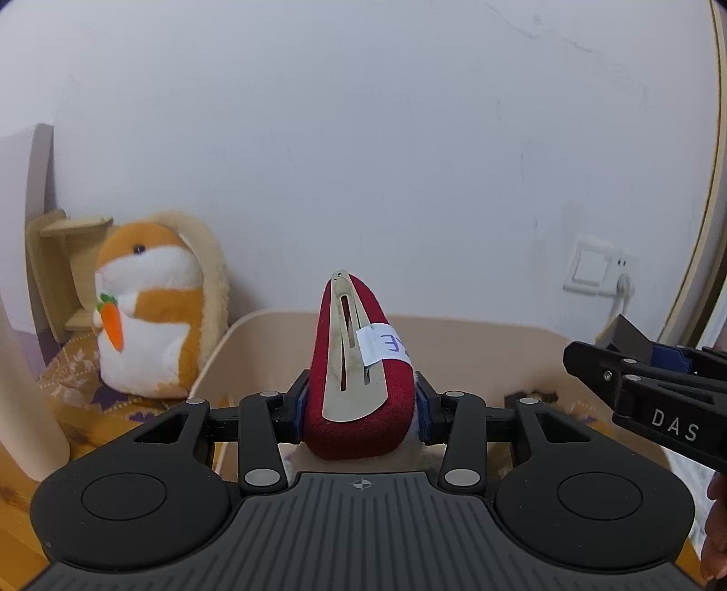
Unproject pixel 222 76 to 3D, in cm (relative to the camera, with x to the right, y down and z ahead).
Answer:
(-15.8, -25.1, 30.2)

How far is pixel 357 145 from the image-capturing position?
1.177 ft

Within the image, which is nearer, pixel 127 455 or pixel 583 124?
pixel 127 455

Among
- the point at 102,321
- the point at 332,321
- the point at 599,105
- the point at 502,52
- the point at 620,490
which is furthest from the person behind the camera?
the point at 599,105

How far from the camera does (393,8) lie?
280 millimetres

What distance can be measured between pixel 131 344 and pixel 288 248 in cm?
22.5

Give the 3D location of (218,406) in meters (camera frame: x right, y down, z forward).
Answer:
(-0.092, 0.070, 0.195)

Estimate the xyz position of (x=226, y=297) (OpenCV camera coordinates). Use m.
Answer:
(-0.118, 0.000, 0.280)

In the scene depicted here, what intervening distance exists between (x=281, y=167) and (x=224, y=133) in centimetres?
8.2

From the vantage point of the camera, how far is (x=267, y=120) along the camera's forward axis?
13.18 inches

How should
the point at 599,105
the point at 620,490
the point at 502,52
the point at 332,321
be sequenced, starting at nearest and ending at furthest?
the point at 620,490
the point at 332,321
the point at 502,52
the point at 599,105

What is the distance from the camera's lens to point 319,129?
346 mm

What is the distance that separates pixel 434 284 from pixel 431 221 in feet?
0.291

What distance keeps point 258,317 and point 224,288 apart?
0.190ft

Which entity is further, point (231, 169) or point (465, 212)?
point (465, 212)

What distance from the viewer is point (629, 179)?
0.390 metres

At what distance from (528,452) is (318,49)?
1.306ft

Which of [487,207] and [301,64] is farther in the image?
[487,207]

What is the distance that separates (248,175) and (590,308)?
1.885ft

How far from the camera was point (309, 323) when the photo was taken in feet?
0.857

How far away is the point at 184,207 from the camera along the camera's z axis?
370mm

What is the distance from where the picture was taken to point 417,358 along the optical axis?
0.937 feet

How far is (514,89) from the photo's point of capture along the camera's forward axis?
0.332 m
